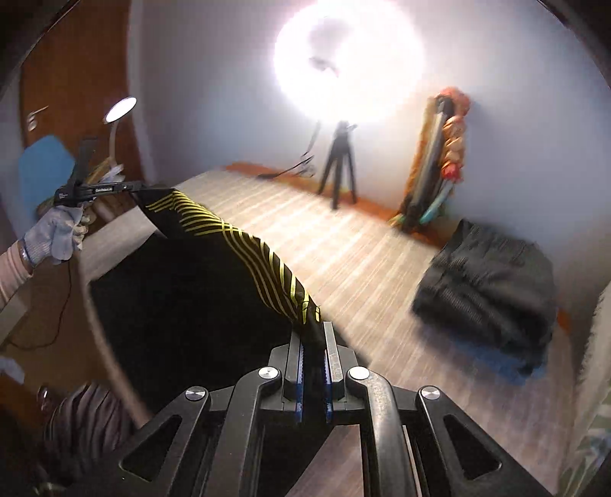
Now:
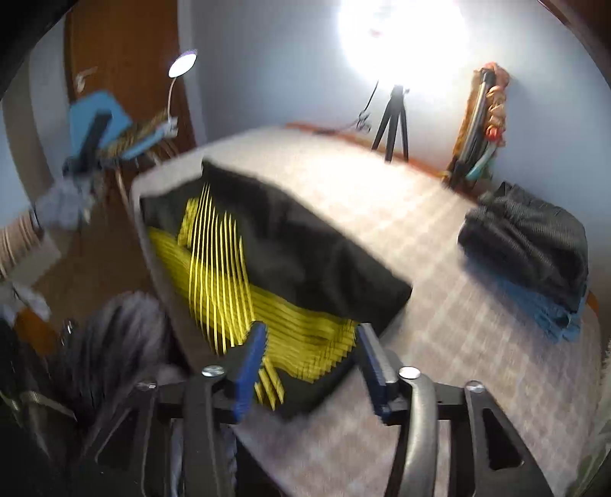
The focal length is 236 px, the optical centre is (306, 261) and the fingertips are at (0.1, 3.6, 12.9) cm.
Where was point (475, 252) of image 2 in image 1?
[430, 318]
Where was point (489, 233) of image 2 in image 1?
[445, 303]
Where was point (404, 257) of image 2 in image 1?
[353, 337]
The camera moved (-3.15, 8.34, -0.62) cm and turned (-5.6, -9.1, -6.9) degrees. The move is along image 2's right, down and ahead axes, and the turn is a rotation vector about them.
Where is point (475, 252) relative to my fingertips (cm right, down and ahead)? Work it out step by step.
Same point in image 1: (430, 318)
Lens distortion: too large to triangulate
Estimated depth ≈ 25.6 cm
Right of the camera ≈ 22.5 cm
Down from the camera ≈ -1.2 cm
Offset = (right, down, depth) − fingertips = (22.5, -1.2, 25.6) − (0.1, 3.6, 12.9) = (22.4, -4.8, 12.7) cm
Between the fingers? no
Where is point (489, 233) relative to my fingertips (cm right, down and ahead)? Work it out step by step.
Same point in image 1: (445, 303)
Lens distortion: too large to triangulate
Estimated depth ≈ 22.8 cm
Right of the camera ≈ 22.9 cm
Down from the camera ≈ -3.6 cm
Offset = (right, down, depth) − fingertips = (22.9, -3.6, 22.8) − (0.1, 3.6, 12.9) = (22.8, -7.2, 9.9) cm
Between the fingers? no
